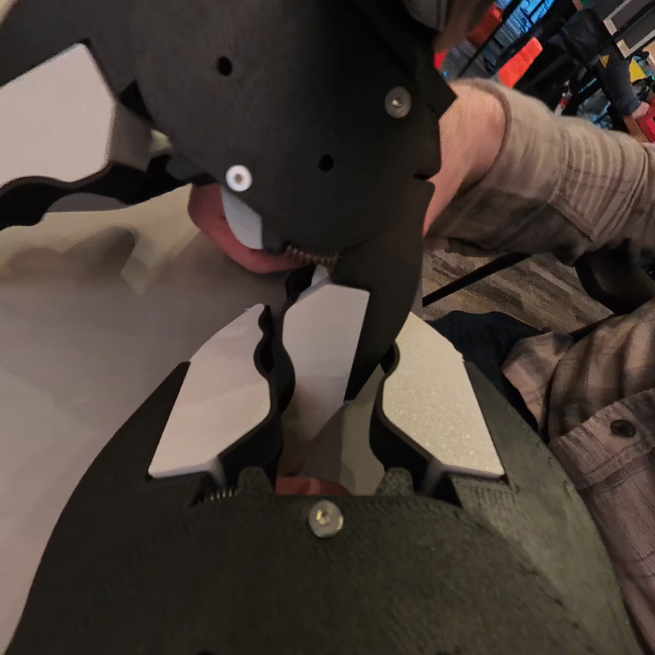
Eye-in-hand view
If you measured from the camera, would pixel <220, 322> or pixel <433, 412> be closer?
Pixel <433, 412> is nearer the lens.
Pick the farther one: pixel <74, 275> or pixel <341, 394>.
My answer is pixel <74, 275>.
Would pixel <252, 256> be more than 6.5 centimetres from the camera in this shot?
Yes
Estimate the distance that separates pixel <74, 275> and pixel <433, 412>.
About 15.2 centimetres.
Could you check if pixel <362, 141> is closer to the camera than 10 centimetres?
Yes
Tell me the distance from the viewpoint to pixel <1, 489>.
Estimated at 9.1 centimetres.
